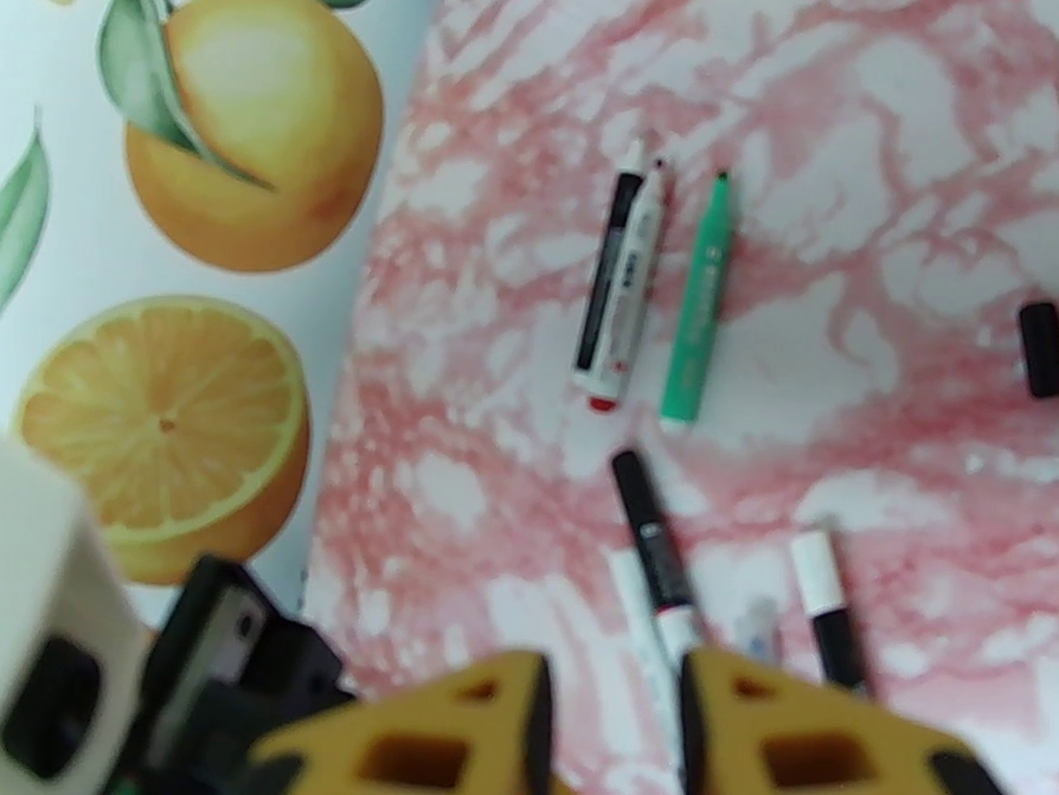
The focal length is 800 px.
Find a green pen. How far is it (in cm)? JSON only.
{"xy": [704, 307], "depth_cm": 35.1}
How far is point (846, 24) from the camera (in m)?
0.340
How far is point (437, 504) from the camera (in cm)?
49.0
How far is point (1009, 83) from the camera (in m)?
0.273
